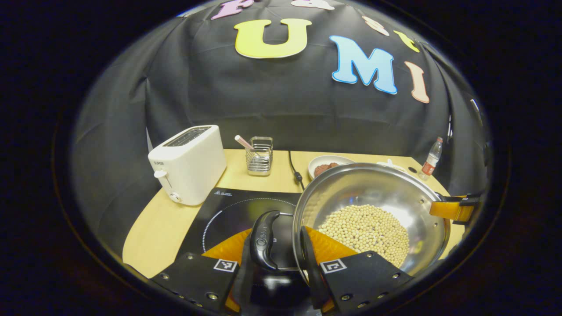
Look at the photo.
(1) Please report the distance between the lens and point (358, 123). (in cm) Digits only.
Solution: 56.8
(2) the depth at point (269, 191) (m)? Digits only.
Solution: 0.412
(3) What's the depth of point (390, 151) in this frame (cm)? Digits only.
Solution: 63.3
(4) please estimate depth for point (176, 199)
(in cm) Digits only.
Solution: 28.8
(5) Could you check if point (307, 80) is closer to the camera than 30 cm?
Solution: No
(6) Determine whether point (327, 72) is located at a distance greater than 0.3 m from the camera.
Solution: Yes
